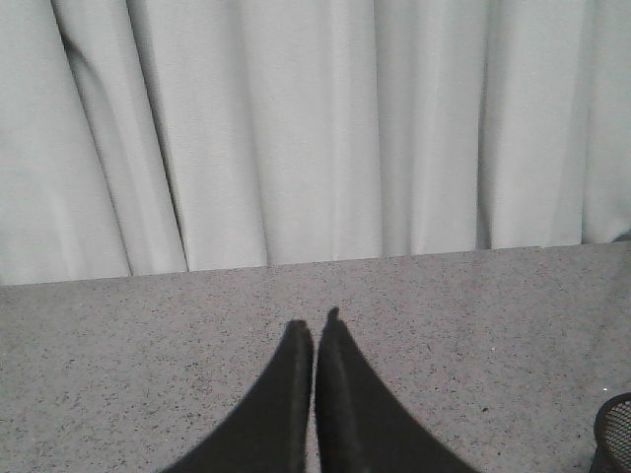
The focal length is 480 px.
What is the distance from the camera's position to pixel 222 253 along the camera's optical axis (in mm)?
631

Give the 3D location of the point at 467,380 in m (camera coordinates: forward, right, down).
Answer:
(0.454, 0.141, 0.152)

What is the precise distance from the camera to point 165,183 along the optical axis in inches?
23.15

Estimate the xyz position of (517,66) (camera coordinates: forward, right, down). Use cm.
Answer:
(58.2, 23.9, -17.9)

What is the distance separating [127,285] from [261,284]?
16.8 centimetres

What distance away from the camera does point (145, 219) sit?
0.600 m

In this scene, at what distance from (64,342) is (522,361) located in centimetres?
46.6

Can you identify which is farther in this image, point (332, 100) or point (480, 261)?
point (480, 261)

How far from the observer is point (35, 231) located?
60.7cm

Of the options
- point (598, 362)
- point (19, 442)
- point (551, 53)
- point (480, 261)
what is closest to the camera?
point (19, 442)

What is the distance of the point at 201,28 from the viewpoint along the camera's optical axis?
52.1 cm

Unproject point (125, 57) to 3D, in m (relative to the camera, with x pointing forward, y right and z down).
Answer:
(0.525, -0.204, -0.171)

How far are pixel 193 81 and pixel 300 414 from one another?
0.516 m

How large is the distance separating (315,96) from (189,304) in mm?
291

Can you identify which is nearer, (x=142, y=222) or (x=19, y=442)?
(x=19, y=442)

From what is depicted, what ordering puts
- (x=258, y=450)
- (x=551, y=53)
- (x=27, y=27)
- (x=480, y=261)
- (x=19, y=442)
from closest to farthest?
(x=258, y=450)
(x=19, y=442)
(x=27, y=27)
(x=551, y=53)
(x=480, y=261)

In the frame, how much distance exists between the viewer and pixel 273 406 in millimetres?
76

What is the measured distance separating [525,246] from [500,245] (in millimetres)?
32

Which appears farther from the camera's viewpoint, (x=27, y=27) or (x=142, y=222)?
(x=142, y=222)

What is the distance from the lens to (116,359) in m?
0.491

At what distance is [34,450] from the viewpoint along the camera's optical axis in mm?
396

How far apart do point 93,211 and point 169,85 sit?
182mm

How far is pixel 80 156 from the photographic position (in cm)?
56.5
